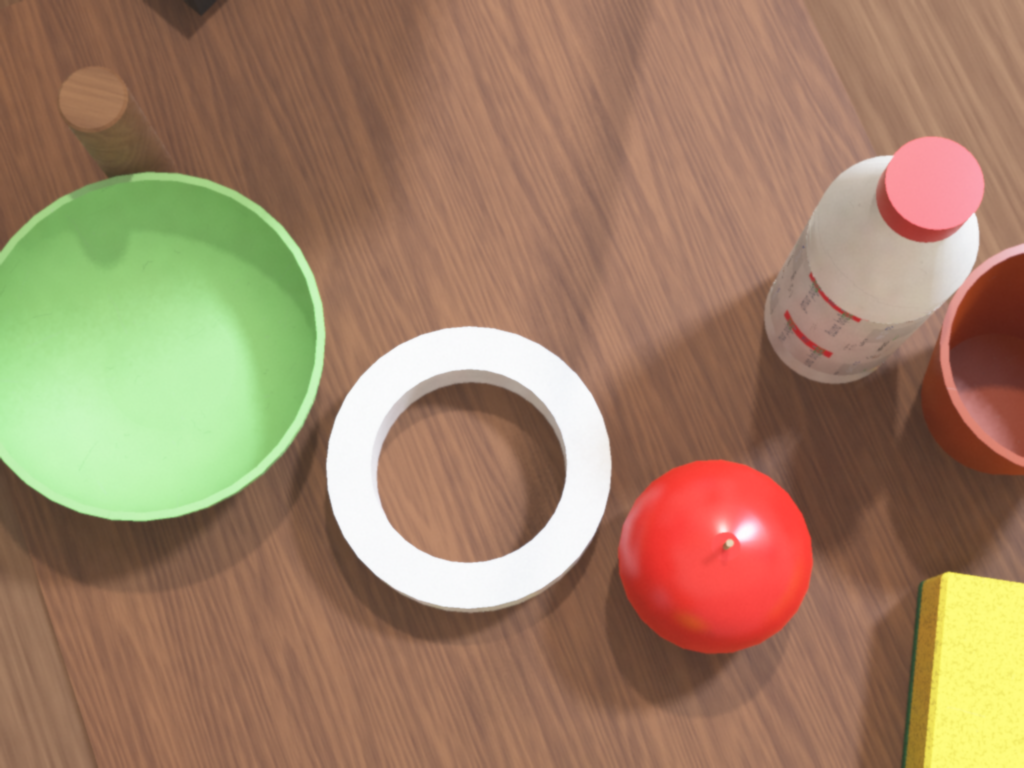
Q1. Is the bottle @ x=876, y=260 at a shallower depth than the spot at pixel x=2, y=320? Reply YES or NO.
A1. YES

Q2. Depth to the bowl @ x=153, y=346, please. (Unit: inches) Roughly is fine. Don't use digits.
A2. twenty-four inches

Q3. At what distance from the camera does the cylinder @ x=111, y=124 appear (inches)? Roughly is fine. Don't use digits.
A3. twenty-two inches

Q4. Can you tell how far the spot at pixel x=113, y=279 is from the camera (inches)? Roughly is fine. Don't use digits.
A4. twenty-four inches

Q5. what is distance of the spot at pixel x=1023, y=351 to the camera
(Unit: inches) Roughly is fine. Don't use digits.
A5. twenty-four inches

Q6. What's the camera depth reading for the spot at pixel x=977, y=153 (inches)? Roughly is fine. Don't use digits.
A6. twenty-five inches

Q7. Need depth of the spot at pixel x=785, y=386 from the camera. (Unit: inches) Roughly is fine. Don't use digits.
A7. twenty-four inches

